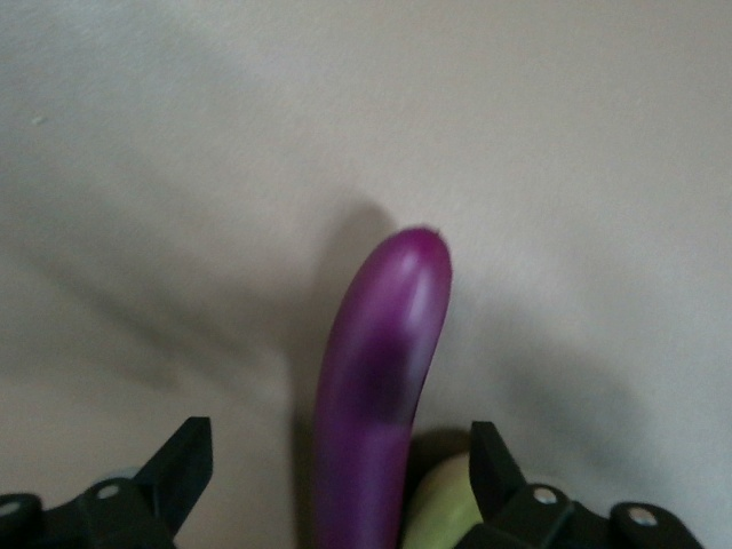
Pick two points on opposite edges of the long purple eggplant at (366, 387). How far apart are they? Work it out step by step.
Physical size ≈ 3.5 cm
Opposite edges: (320, 377), (418, 398)
Apparent size = sqrt((418 - 320)^2 + (398 - 377)^2) = 100 px
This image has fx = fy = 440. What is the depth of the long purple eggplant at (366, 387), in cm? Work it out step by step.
Depth = focal length * physical size / apparent size = 440 * 3.5 / 100 = 15.4 cm
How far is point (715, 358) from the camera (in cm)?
21.7
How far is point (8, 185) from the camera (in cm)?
15.4
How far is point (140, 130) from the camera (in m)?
0.157
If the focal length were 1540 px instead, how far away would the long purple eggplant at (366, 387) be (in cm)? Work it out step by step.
Depth = focal length * physical size / apparent size = 1540 * 3.5 / 100 = 53.9 cm
